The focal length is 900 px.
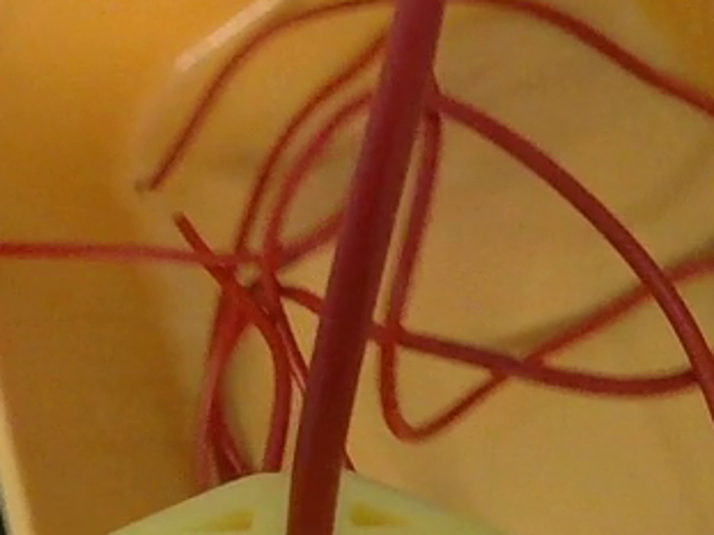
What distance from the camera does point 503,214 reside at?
0.206 m

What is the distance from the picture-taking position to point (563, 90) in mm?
205

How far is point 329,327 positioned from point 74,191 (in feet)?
0.576

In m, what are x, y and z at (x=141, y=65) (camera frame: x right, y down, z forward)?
(-0.058, -0.054, 0.233)

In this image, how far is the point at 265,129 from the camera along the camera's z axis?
0.759ft

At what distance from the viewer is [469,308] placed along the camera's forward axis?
0.673ft

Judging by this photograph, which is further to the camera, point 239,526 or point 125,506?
point 125,506

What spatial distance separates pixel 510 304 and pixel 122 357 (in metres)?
0.091

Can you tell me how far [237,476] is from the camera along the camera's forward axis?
0.217m

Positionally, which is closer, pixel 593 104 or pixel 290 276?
pixel 593 104

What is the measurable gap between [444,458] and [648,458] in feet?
0.137

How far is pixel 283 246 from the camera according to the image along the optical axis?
0.736 feet

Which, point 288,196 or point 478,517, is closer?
point 478,517

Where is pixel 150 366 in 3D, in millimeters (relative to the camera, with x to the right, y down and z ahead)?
(-51, 24, 221)

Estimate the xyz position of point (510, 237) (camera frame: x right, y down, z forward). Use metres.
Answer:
(0.034, -0.007, 0.204)

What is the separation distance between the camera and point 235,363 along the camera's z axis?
0.739ft

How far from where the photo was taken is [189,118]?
0.783 feet

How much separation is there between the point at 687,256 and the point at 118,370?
12.8 centimetres

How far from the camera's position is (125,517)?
18.9 cm

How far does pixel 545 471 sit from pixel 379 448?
36mm

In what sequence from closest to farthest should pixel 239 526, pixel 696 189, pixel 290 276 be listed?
pixel 239 526
pixel 696 189
pixel 290 276

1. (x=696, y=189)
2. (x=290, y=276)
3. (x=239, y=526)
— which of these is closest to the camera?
(x=239, y=526)

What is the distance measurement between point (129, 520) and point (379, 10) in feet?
0.439
